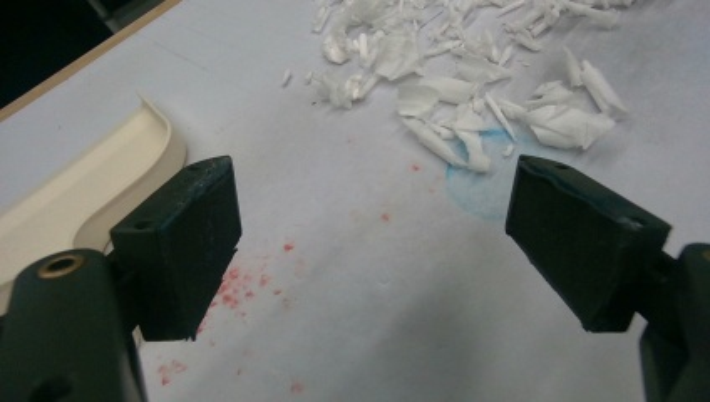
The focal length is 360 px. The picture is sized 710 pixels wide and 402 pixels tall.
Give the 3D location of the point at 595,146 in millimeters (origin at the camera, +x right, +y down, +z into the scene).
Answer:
(101, -23, 152)

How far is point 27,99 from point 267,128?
0.351 metres

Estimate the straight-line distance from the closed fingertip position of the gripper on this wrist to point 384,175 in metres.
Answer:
0.067

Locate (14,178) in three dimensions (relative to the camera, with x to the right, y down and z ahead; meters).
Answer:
(-0.250, -0.017, 0.264)

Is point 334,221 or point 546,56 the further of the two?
point 546,56

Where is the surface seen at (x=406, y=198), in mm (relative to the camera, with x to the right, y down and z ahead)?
(23, -1, 163)

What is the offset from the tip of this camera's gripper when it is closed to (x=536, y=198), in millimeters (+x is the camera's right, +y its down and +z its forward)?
(41, 4, -16)

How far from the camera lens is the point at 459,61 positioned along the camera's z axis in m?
0.204

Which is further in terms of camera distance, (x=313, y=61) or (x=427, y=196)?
(x=313, y=61)

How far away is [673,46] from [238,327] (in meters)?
0.235

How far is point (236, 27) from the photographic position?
12.22 inches

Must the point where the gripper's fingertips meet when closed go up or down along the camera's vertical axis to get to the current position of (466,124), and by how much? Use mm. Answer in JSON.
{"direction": "up", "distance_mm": 32}

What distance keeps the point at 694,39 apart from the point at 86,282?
0.249 metres

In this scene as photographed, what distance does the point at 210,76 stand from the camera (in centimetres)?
27.3

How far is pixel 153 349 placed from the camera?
152 mm

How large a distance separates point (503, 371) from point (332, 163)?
0.118 m

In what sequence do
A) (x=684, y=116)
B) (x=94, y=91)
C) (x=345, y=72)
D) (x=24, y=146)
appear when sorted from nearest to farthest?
(x=684, y=116), (x=345, y=72), (x=24, y=146), (x=94, y=91)

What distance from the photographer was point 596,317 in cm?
7.6

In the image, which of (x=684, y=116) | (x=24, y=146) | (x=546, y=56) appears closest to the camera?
(x=684, y=116)

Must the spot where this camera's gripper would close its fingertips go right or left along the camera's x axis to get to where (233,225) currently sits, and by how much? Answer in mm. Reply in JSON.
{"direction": "left", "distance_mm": 39}

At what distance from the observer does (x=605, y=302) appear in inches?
2.92

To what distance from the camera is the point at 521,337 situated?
119 mm

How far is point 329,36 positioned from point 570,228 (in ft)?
0.746

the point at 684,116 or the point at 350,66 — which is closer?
the point at 684,116

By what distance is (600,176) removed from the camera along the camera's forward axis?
14.4 cm

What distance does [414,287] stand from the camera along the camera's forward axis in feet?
0.454

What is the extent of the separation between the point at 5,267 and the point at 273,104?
0.179 meters
